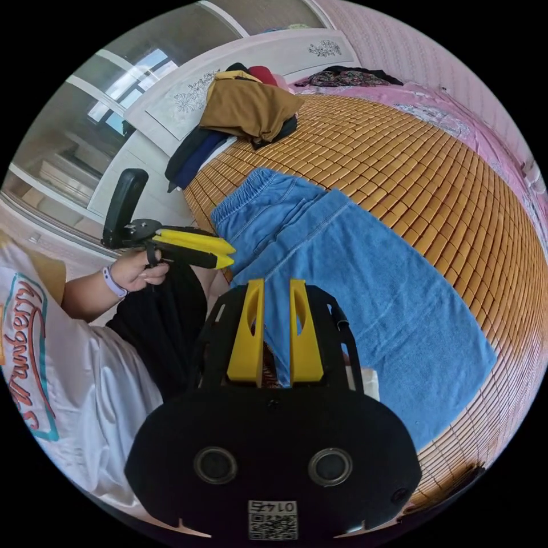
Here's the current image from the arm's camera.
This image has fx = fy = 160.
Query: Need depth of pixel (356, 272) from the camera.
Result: 234 millimeters.
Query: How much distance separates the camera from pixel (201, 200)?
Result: 494 millimeters.
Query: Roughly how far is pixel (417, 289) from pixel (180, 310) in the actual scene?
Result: 464 millimeters.
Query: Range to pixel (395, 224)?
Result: 242 millimeters.
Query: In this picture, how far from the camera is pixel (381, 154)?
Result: 283 millimeters.
